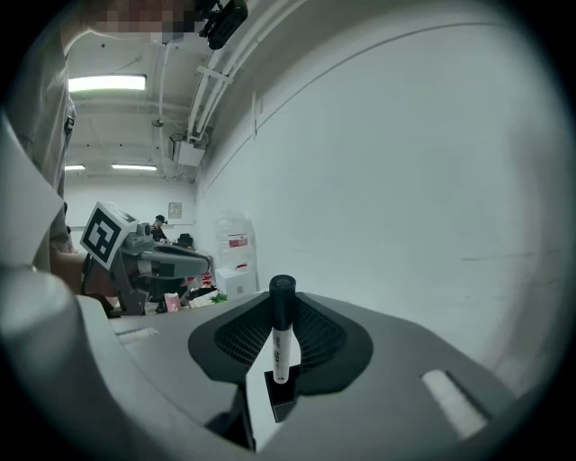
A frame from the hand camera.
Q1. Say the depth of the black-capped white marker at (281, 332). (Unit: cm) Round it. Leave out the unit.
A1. 10

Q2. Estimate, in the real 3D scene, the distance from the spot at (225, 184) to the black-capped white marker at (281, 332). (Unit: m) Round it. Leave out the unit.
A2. 1.91

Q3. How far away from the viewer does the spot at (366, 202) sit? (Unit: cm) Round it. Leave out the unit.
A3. 49

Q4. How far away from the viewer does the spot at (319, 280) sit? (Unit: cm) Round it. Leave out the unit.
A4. 67

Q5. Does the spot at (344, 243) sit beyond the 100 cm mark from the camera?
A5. No

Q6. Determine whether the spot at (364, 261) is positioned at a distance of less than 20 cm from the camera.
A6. No

